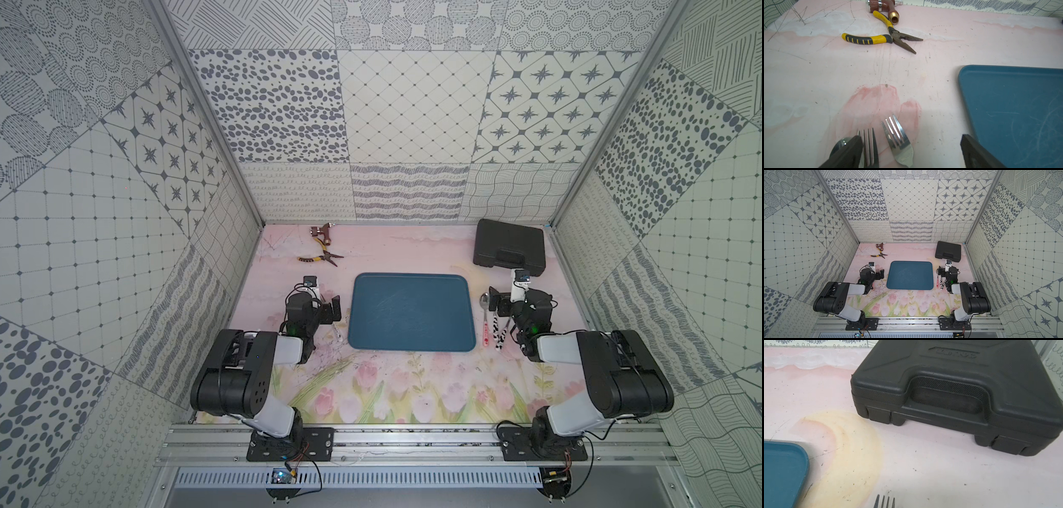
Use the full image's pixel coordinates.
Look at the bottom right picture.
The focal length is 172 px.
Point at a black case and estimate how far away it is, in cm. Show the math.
Location: (958, 381)
Edges: (865, 358), (1062, 405)
Size in pixels = sqrt((1062 - 865)**2 + (405 - 358)**2) = 203 px
True size ~ 23.0 cm
Distance = focal length * true size / size in pixels = 172 * 23.0 / 203 = 19.5 cm
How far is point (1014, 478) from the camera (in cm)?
19.3
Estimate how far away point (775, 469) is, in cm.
19.5
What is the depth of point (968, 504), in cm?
17.4
